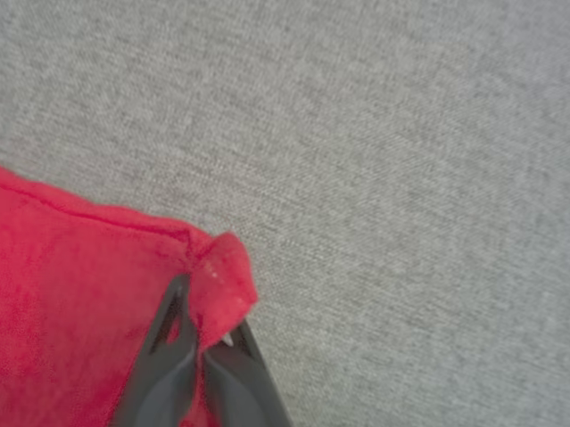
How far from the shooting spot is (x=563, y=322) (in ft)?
0.434

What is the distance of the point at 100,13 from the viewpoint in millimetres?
105

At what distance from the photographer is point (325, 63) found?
0.401 feet

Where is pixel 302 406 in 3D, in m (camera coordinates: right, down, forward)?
(0.004, 0.046, 0.106)

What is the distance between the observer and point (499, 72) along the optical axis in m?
0.139

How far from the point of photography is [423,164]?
0.126 metres

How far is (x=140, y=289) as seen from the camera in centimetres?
9.6

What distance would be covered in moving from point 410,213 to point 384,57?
0.042 metres

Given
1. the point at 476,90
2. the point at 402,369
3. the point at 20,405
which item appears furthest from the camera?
the point at 476,90

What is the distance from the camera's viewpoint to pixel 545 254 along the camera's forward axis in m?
0.134

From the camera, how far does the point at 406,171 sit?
0.407 feet

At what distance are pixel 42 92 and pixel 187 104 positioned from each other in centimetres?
3.5

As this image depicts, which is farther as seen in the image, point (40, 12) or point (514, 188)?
point (514, 188)

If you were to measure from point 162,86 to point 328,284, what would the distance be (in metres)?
0.064

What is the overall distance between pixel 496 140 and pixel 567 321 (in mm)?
52

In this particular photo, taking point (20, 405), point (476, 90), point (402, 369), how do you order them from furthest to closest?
point (476, 90) → point (402, 369) → point (20, 405)

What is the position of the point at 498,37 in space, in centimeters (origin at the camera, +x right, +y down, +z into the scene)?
(5.8, -4.9, 14.1)

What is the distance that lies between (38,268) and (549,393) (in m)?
0.133

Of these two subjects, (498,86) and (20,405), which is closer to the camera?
(20,405)

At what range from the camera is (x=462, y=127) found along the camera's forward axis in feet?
0.432

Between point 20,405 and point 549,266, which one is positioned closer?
point 20,405

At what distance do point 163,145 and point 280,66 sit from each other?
0.037 metres

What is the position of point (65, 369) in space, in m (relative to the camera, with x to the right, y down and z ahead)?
(-0.048, 0.035, 0.088)
